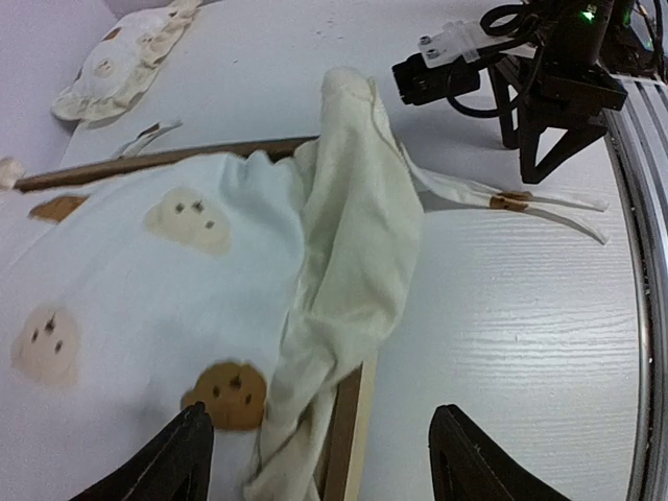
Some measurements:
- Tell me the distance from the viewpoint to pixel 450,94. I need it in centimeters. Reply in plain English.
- From the viewpoint of this photo, pixel 450,94 is 19.8 cm away.
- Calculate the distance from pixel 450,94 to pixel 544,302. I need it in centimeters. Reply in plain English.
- Between pixel 450,94 and pixel 544,302, the distance is 16.1 cm.
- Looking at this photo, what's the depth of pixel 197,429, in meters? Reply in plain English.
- Measured from the camera, pixel 197,429 is 0.080 m away.
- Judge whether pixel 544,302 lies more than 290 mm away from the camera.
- No.
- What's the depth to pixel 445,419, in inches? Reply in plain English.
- Seen from the camera, pixel 445,419 lies at a depth of 3.2 in.
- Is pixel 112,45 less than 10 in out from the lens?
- No.
